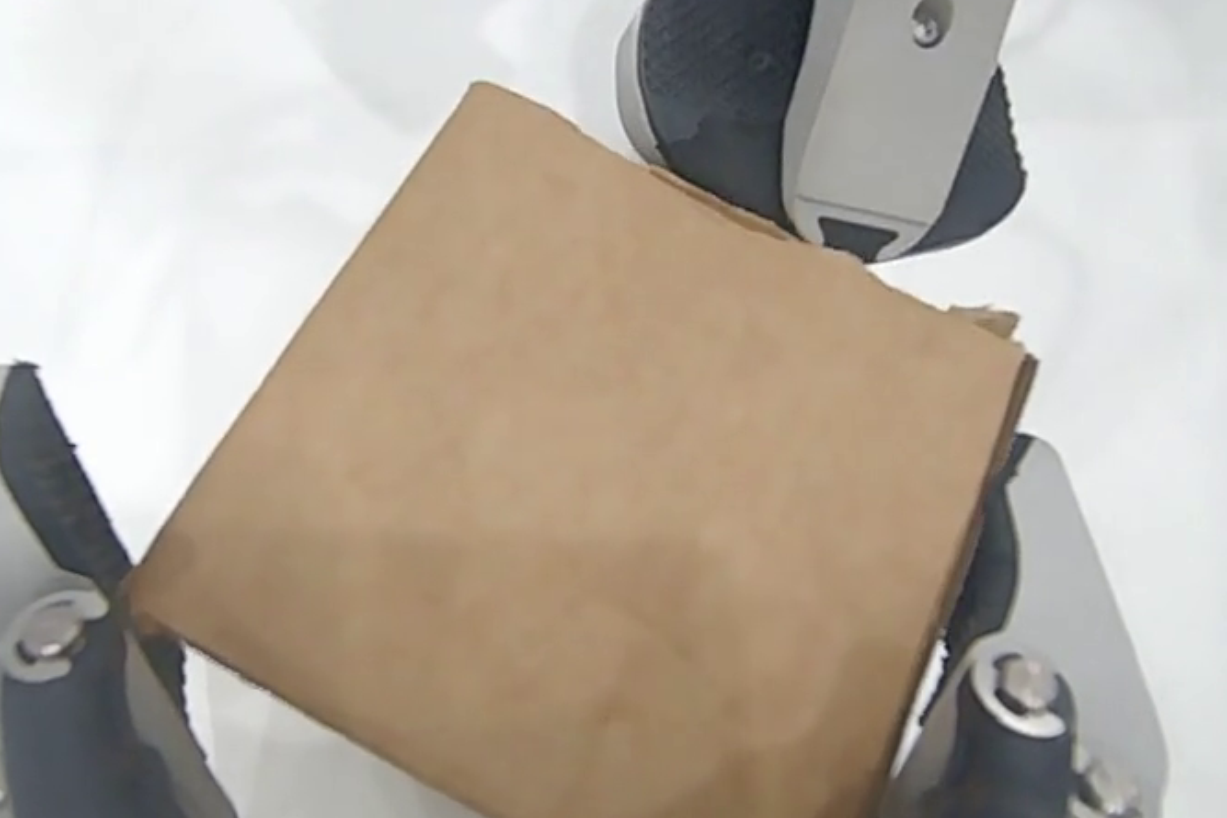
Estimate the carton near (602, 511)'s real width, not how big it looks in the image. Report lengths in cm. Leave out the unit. 8.3
